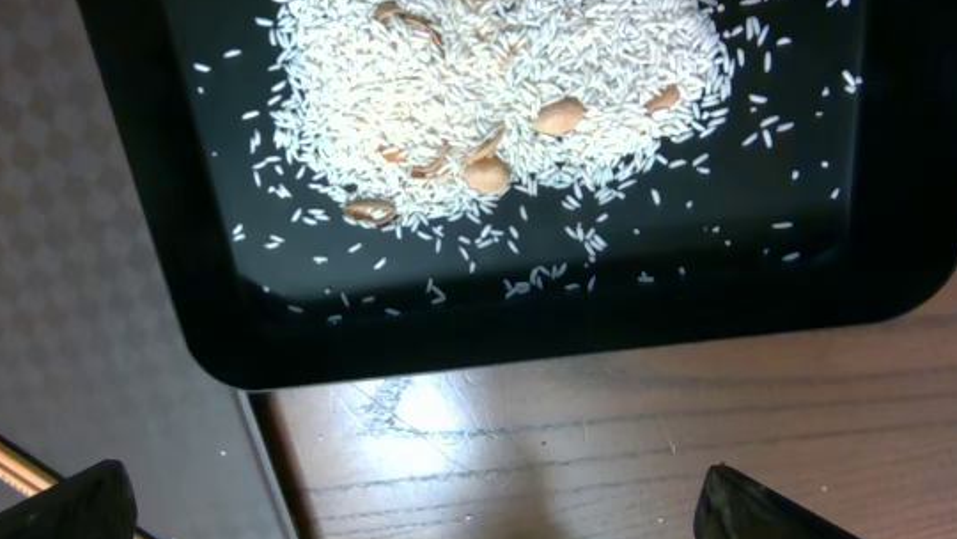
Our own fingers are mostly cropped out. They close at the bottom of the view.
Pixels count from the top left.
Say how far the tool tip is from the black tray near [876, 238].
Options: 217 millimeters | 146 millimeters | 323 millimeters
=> 217 millimeters
